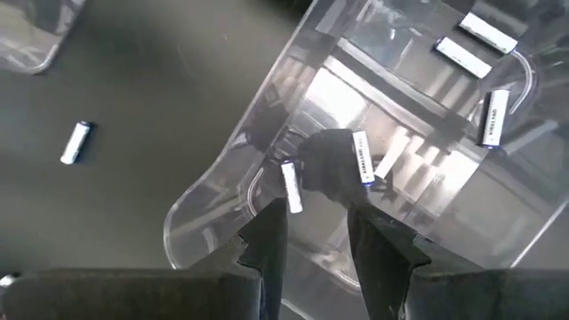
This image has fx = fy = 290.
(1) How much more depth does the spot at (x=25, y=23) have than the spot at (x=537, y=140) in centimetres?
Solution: 6.6 cm
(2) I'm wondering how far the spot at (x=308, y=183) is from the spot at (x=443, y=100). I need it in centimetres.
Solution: 12.6 cm
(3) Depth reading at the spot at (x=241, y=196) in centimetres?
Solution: 25.8 cm
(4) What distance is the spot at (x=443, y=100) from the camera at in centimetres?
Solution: 22.6 cm
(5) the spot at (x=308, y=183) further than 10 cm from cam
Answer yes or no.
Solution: Yes
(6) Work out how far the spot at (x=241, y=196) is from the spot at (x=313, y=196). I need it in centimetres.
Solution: 6.4 cm
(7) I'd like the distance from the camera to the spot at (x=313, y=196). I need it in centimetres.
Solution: 24.7 cm
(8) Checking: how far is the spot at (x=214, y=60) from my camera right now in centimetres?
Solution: 25.6 cm
